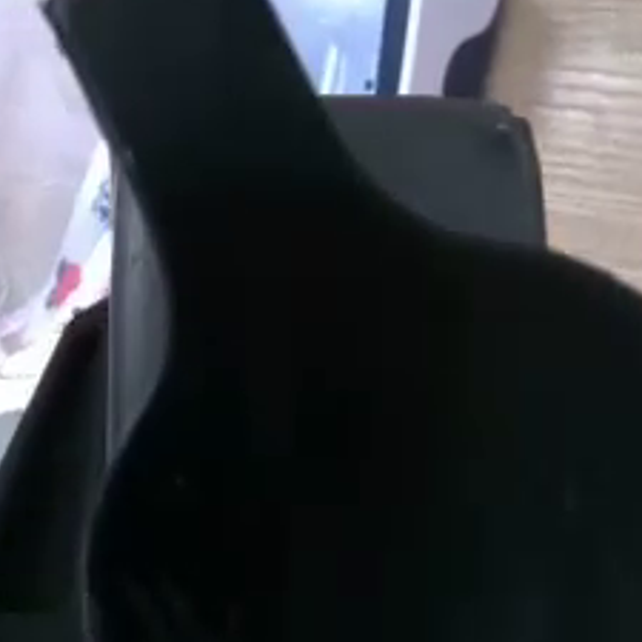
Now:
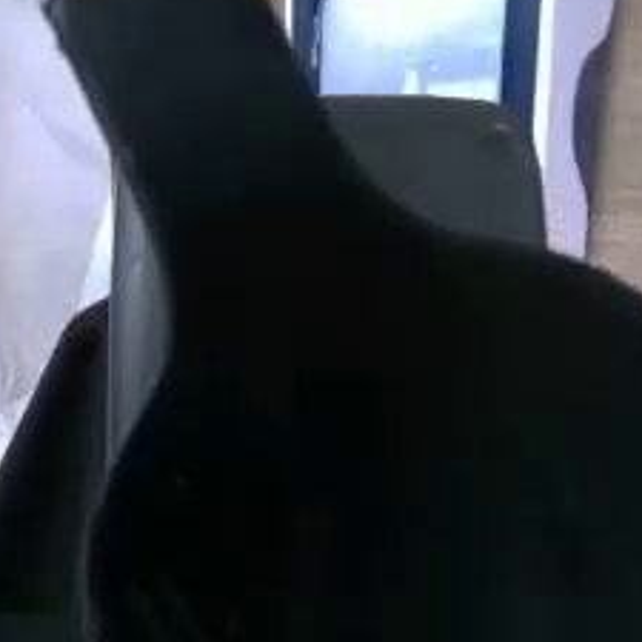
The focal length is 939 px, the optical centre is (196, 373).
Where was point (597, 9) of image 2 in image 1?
[478, 6]
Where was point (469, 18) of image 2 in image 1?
[364, 2]
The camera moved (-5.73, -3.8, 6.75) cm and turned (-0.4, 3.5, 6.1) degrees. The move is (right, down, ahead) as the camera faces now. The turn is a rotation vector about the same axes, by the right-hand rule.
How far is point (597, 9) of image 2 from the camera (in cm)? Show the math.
Same point in image 1: (478, 6)
Lens distortion: small
Corrected for the turn = (478, 6) rotated by (0.4, -3.5, -6.1) degrees = (377, -21)
Disparity in x = 377 - 597 = -220 px
Pixels from centre = 377 - 196 = 181 px
Depth = (focal length * move right - pixels from centre * move ahead) / disparity = (939 * (-5.73) - 181 * 6.75) / (-220) = (-5380.47 - 1221.75) / (-220) = -6602.22 / (-220) = 30.0 cm
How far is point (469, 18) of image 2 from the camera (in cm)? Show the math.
Same point in image 1: (364, 2)
Lens distortion: small
Corrected for the turn = (364, 2) rotated by (0.4, -3.5, -6.1) degrees = (266, -15)
Disparity in x = 266 - 469 = -203 px
Pixels from centre = 266 - 196 = 70 px
Depth = (focal length * move right - pixels from centre * move ahead) / disparity = (939 * (-5.73) - 70 * 6.75) / (-203) = (-5380.47 - 472.5) / (-203) = -5852.97 / (-203) = 28.8 cm
